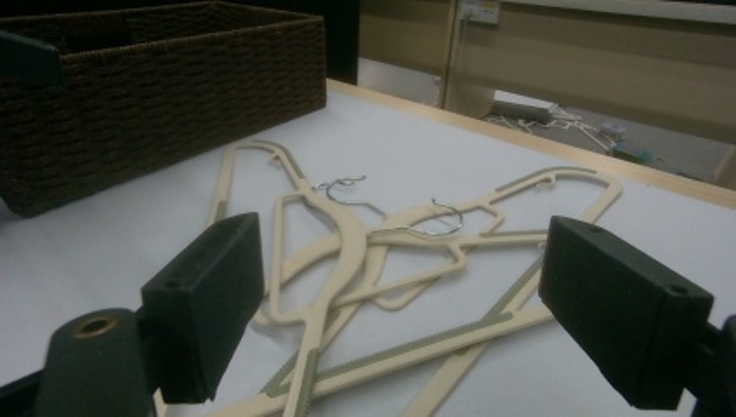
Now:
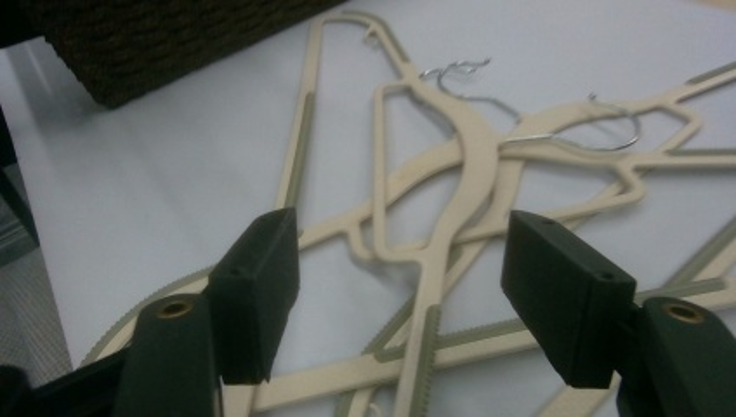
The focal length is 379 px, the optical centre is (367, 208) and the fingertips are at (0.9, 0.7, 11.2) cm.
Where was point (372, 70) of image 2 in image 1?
[274, 184]
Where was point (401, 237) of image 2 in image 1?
[291, 306]
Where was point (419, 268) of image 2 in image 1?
[304, 325]
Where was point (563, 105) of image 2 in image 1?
[415, 206]
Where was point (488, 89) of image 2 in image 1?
[364, 197]
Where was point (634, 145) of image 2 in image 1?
[459, 230]
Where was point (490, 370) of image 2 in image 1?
[357, 394]
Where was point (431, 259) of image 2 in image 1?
[314, 317]
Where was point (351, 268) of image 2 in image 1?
[252, 334]
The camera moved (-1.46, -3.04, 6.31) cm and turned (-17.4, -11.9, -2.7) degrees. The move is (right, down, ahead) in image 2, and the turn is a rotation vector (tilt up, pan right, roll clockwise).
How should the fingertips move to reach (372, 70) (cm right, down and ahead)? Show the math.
In image 1: (274, 184)
Lens distortion: small
Corrected for the turn = (274, 184) rotated by (17.4, 11.9, 2.7) degrees = (356, 62)
Disparity in x = 356 - 372 = -16 px
Pixels from centre = 356 - 367 = -11 px
Depth = (focal length * move right - pixels from centre * move ahead) / disparity = (379 * (-1.46) - (-11) * 6.31) / (-16) = (-553.34 - (-69.41)) / (-16) = -483.93 / (-16) = 30.2 cm
Right of the camera = (x - centre x) * depth / focal length = (372 - 367) * 30.2 / 379 = 0.4 cm
Down from the camera = (y - centre y) * depth / focal length = (70 - 208) * 30.2 / 379 = -11.0 cm
Offset = (right, down, depth) - fingertips = (0.4, -11.0, 30.2) - (0.9, 0.7, 11.2) = (-0.5, -11.7, 19.0) cm
Between the fingers? no
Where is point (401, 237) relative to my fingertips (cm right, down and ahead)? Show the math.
In image 1: (291, 306)
Lens distortion: small
Corrected for the turn = (291, 306) rotated by (17.4, 11.9, 2.7) degrees = (371, 186)
Disparity in y = 186 - 237 = -51 px
Pixels from centre = 186 - 208 = -22 px
Depth = (focal length * move down - pixels from centre * move ahead) / disparity = (379 * (-3.04) - (-22) * 6.31) / (-51) = (-1152.16 - (-138.82)) / (-51) = -1013.34 / (-51) = 19.9 cm
Right of the camera = (x - centre x) * depth / focal length = (401 - 367) * 19.9 / 379 = 1.8 cm
Down from the camera = (y - centre y) * depth / focal length = (237 - 208) * 19.9 / 379 = 1.5 cm
Offset = (right, down, depth) - fingertips = (1.8, 1.5, 19.9) - (0.9, 0.7, 11.2) = (0.9, 0.8, 8.7) cm
Between the fingers? no
